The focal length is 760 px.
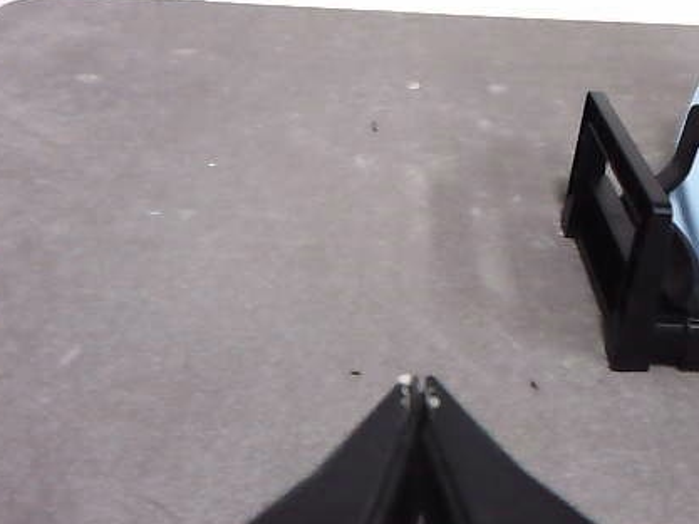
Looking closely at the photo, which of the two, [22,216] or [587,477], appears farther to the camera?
[22,216]

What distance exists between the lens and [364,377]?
11.95 inches

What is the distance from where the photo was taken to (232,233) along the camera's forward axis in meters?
0.391

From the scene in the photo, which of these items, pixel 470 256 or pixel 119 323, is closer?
pixel 119 323

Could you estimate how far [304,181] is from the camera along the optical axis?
0.439 m

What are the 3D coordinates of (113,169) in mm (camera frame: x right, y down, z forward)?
(-133, -53, 447)

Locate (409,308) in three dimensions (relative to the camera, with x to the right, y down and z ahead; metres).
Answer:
(0.027, 0.021, 0.341)

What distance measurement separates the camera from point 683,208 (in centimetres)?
37.6

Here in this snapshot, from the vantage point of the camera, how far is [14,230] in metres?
0.392

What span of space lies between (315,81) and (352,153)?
0.413ft

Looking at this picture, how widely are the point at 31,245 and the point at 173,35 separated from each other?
324 mm

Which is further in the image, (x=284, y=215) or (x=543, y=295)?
(x=284, y=215)

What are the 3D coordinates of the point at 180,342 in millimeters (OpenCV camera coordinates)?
(-69, 33, 320)

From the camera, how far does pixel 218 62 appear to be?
0.600 metres

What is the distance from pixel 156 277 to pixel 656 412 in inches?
8.85

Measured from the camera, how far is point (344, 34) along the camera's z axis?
2.206 ft

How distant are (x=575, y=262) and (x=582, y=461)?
0.436 feet

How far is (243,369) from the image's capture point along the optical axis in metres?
0.307

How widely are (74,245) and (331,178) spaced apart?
5.60 inches

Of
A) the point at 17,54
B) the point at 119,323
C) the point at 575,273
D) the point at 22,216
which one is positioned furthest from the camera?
the point at 17,54

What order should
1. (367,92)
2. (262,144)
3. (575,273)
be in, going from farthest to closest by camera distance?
1. (367,92)
2. (262,144)
3. (575,273)

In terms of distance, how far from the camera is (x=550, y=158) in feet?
1.556

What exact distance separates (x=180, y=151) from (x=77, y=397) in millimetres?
209
